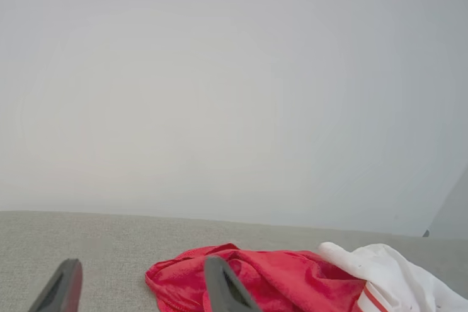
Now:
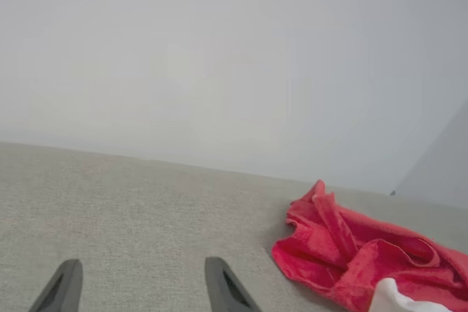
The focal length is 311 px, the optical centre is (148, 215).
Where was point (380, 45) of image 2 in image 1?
[387, 96]
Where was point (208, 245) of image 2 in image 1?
hidden
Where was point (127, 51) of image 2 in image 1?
[152, 125]
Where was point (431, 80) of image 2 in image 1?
[447, 122]
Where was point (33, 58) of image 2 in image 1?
[71, 138]
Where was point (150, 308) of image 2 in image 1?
out of view
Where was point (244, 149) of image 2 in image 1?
[268, 202]
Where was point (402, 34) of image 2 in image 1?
[408, 84]
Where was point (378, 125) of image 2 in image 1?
[401, 169]
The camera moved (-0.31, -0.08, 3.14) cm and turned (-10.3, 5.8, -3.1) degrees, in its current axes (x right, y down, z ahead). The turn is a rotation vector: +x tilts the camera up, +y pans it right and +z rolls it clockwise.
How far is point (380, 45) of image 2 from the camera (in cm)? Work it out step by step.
Same point in image 1: (387, 96)
Lens distortion: too large to triangulate
Depth ≈ 50.9 cm
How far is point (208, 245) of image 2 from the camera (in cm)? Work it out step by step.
Same point in image 1: hidden, so can't triangulate
Depth ≈ 29.2 cm
